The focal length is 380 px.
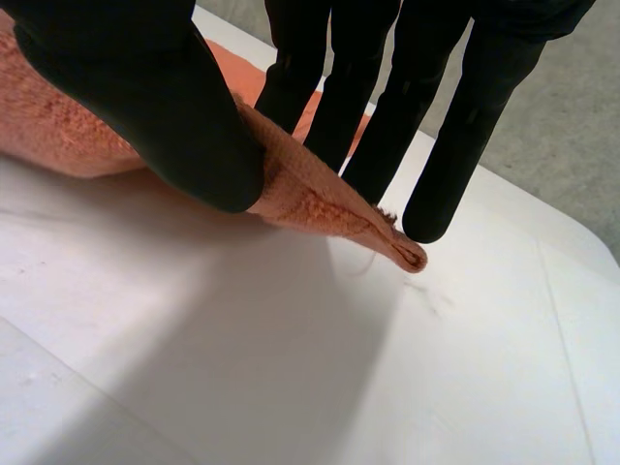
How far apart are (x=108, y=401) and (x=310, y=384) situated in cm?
7.8

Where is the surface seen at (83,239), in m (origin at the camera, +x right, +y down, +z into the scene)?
(-0.097, 0.005, 0.165)

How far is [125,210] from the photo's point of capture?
185 millimetres

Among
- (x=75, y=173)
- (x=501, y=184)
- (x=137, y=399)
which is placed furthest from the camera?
(x=501, y=184)

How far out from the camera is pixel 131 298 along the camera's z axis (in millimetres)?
156

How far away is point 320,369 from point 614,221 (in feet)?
1.866

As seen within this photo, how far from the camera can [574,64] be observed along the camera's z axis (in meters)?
0.476

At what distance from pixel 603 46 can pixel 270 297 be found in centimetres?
53.1

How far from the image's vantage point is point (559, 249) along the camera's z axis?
41.6 centimetres

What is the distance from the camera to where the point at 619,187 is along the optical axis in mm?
515

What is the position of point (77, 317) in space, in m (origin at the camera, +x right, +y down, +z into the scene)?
(-0.086, 0.033, 0.142)

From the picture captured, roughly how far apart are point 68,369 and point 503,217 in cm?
41.9

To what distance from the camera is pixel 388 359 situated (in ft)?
0.633

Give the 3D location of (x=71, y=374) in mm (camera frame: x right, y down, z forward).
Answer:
(-80, 50, 129)

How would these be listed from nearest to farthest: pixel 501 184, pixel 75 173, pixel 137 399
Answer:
pixel 137 399 < pixel 75 173 < pixel 501 184

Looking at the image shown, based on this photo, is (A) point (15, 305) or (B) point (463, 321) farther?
(B) point (463, 321)

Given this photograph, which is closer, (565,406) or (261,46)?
(565,406)

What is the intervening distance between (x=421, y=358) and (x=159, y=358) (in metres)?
0.132

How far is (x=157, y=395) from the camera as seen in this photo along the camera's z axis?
136 millimetres

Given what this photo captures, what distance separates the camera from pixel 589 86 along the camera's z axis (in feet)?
1.575

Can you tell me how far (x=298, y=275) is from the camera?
0.208m

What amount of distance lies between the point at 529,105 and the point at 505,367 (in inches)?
16.63

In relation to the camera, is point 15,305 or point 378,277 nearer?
point 15,305
